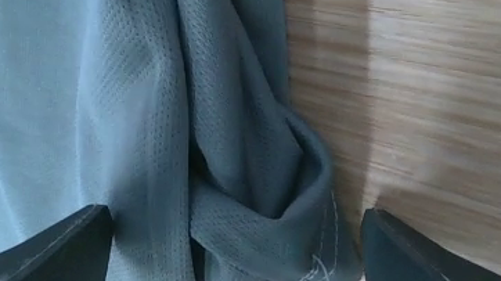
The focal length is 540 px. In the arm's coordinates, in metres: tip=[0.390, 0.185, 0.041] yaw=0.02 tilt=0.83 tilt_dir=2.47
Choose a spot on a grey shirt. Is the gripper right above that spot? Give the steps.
Grey shirt: pixel (6, 2)
Spot straight below the gripper: (232, 218)
Offset right in the picture ≈ -0.092 m
Offset up in the picture ≈ 0.051 m
Picture right, in the arm's axes = (cos(yaw), sin(yaw)) = (cos(0.02), sin(0.02)) = (1.000, 0.020)
Picture up, in the arm's axes = (-sin(yaw), cos(yaw)) = (-0.020, 1.000)
Move = offset right · picture right + offset up · picture up = -0.092 · (1.000, 0.020) + 0.051 · (-0.020, 1.000) = (-0.093, 0.049) m
Goal = tip + move = (0.390, 0.185) + (-0.093, 0.049) = (0.297, 0.234) m
Distance to move = √((-0.093)² + 0.049²) = 0.105 m
Lined up (within 0.02 m)? 0.105 ≥ 0.02, so no
